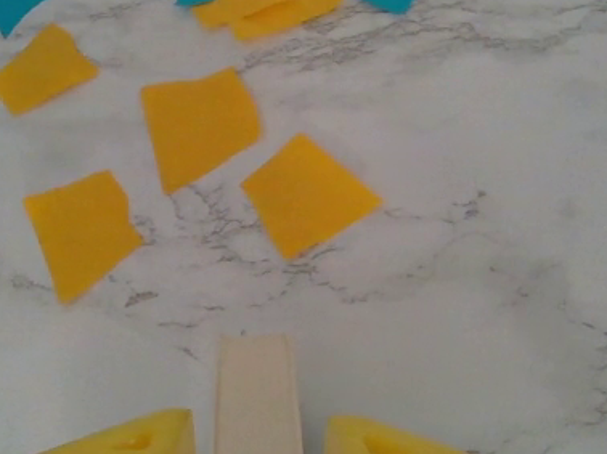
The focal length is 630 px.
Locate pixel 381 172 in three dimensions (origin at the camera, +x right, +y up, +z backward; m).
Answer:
(0.036, 0.025, -0.294)

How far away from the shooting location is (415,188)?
29.0 centimetres

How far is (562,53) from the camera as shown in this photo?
1.040ft

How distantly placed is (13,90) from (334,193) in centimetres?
18.5

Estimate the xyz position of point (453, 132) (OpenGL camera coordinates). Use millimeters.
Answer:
(70, 45, -302)

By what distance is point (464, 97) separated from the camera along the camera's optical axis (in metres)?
0.310

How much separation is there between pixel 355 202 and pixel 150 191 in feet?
0.319

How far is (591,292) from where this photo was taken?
265mm

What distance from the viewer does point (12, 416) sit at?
0.839 feet

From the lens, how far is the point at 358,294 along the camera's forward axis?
0.270m

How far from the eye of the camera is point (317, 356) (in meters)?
0.260

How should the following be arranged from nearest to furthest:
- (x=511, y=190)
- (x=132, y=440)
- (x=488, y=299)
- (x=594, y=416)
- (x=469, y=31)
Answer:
1. (x=132, y=440)
2. (x=594, y=416)
3. (x=488, y=299)
4. (x=511, y=190)
5. (x=469, y=31)

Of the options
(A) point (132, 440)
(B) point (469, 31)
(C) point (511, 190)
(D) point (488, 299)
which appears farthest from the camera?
(B) point (469, 31)

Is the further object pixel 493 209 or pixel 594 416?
pixel 493 209

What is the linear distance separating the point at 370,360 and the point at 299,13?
189mm

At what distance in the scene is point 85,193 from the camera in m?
0.299

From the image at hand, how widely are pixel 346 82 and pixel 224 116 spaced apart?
0.064 metres

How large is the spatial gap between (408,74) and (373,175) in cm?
6.1

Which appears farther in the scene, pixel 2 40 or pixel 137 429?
pixel 2 40

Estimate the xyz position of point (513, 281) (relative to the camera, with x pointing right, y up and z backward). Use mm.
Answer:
(86, -22, -269)

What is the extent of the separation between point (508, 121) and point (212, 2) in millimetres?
171

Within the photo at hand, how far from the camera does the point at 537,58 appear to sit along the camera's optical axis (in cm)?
31.7

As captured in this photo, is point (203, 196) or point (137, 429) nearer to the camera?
point (137, 429)
